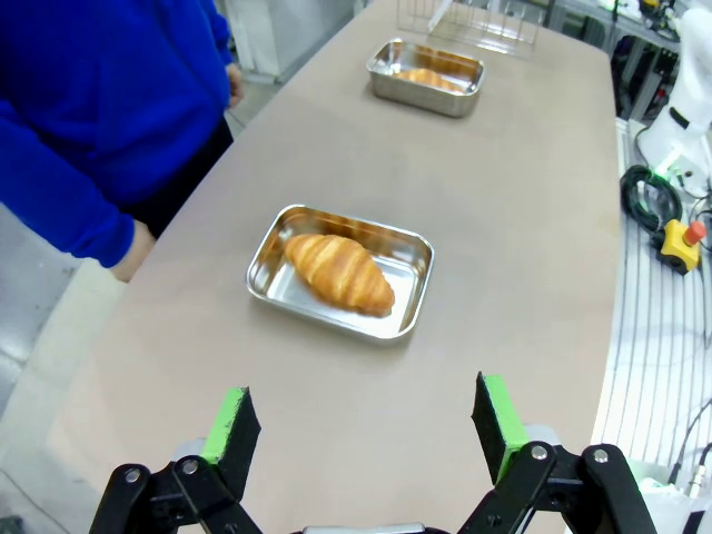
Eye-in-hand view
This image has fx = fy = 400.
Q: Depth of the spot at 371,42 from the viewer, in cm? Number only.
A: 73.6
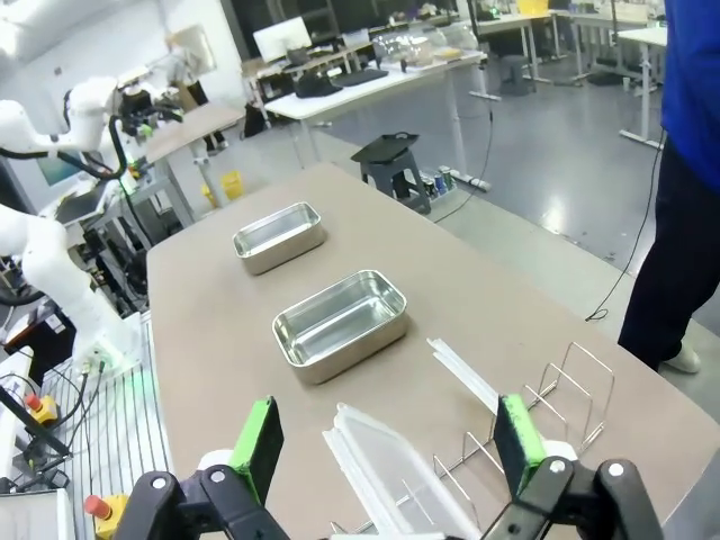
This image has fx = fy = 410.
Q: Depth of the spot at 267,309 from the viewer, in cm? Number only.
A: 72.2
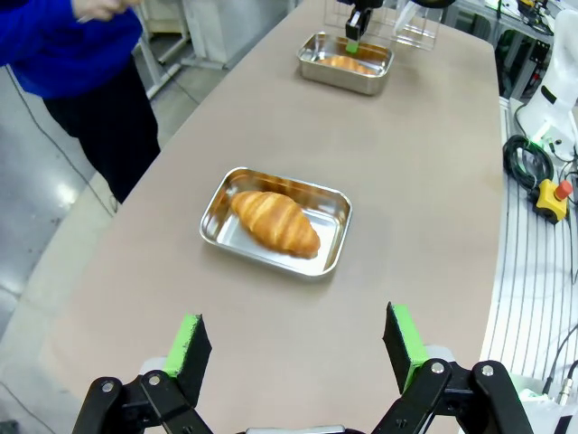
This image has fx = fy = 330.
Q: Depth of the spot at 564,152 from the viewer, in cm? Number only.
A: 67.2
